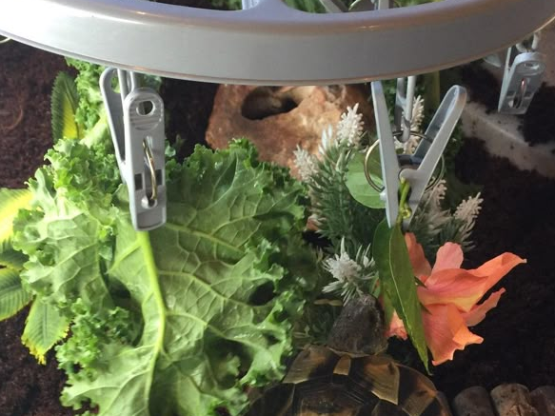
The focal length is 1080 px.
Prompt: The tan rock or the leafy green vegetable at pixel (145, 287), which one's closer? Reply in plain English.
Response: In the comparison between the leafy green vegetable at pixel (145, 287) and the tan rock, the closer to the camera is the leafy green vegetable.

Prompt: What would you say the width of the leafy green vegetable at pixel (145, 287) is (cm)? Reply in plain English.
Response: The physical width of the leafy green vegetable at pixel (145, 287) comes out to 14.0 centimeters.

Prompt: Roughly how far is the leafy green vegetable at pixel (145, 287) from the tan rock at pixel (282, 116) in the actual scene (cm)? Reply in plain English.
Response: The tan rock at pixel (282, 116) lies at a distance from the leafy green vegetable at pixel (145, 287) of about 22.0 centimeters.

Prompt: How wide do my fingers need to spread to hold the white artificial flower sprig at pixel (360, 217) (cm)? Reply in plain English.
Response: A gripper closing on the white artificial flower sprig at pixel (360, 217) needs an opening of about 10.5 centimeters.

Prompt: Find the depth of the white artificial flower sprig at pixel (360, 217). Report lengths in cm. Reply in plain English.
Response: The distance from the camera to the white artificial flower sprig at pixel (360, 217) is 58.0 centimeters.

